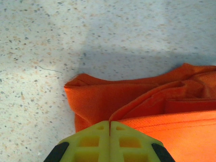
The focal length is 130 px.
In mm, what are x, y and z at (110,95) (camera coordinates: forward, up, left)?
(161, -18, -4)

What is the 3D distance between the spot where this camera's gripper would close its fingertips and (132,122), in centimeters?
2.0

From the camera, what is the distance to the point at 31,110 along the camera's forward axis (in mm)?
155

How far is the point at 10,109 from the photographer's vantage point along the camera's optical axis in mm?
150

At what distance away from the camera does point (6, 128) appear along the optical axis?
15.0cm

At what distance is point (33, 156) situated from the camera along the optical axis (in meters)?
0.158

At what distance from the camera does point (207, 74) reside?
19.0 centimetres

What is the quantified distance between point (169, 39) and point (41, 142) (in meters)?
0.220

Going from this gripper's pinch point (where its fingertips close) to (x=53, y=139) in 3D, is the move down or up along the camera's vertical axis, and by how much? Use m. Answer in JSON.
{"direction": "down", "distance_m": 0.038}

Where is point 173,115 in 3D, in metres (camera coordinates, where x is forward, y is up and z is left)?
(0.107, -0.029, -0.054)

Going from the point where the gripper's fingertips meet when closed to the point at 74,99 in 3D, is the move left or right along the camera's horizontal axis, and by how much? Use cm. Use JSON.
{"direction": "left", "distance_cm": 4.0}

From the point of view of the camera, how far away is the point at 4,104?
0.148 metres

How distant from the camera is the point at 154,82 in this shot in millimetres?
183

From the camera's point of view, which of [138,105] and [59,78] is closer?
[138,105]

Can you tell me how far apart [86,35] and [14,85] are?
10.2cm

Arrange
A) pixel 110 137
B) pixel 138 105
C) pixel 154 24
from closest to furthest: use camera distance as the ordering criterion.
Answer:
1. pixel 110 137
2. pixel 138 105
3. pixel 154 24

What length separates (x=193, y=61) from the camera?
7.89 inches

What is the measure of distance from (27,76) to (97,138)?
0.409ft

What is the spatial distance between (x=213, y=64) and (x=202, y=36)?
0.160ft

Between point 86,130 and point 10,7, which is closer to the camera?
point 86,130

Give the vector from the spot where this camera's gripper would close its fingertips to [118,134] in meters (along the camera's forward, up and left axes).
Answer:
(-0.023, 0.005, -0.004)

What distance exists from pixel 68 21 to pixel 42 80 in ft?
0.254

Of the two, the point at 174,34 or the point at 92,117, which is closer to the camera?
the point at 92,117

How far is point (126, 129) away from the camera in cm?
7.6

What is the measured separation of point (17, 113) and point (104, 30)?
0.144 m

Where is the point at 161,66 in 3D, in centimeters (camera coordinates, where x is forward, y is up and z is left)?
(18.8, 2.1, -7.7)

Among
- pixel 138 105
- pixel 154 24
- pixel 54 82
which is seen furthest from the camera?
pixel 154 24
